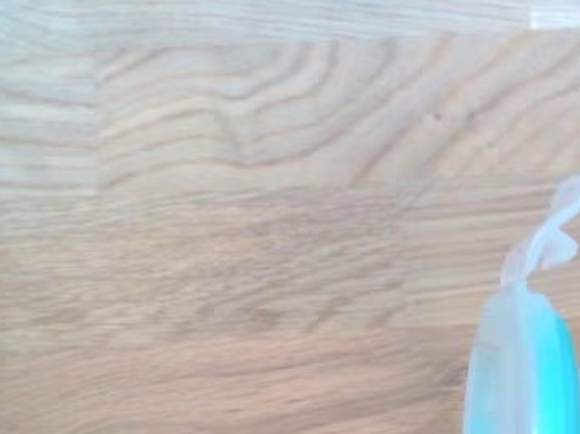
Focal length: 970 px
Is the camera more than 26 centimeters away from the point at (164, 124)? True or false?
True.
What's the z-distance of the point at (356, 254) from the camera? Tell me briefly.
It's about 32.7 centimeters away.
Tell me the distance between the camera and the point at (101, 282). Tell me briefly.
Estimated at 32.5 centimeters.
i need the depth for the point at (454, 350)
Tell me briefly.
Roughly 32.0 centimeters.
